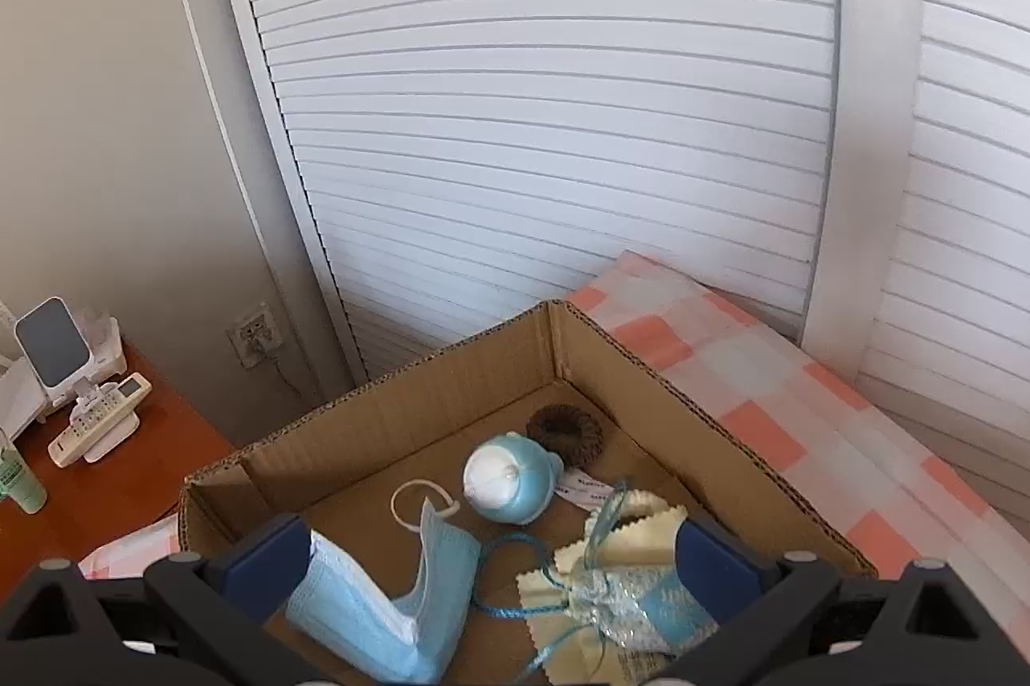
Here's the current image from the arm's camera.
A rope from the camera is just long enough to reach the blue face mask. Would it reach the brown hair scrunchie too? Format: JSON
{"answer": "no"}
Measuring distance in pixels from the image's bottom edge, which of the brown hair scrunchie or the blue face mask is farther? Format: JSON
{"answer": "the brown hair scrunchie"}
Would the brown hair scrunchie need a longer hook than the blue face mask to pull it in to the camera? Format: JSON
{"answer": "yes"}
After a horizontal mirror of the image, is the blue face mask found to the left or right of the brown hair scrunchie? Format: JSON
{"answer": "right"}
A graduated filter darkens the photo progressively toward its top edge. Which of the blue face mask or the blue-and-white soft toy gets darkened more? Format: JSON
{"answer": "the blue-and-white soft toy"}
